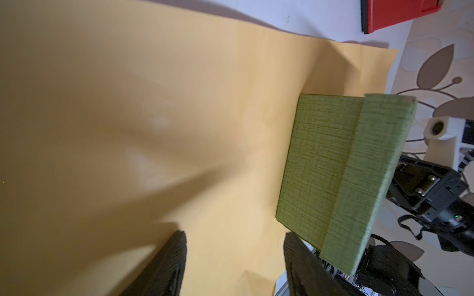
- Say whether the paper at pixel <148, 95> is less than 0.2 metres from the pincer tips. Return a boolean.
- True
